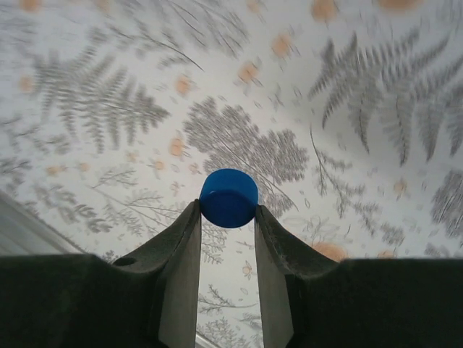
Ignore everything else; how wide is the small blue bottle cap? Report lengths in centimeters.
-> 2.9 cm.
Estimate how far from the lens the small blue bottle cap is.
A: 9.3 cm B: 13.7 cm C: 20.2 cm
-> B
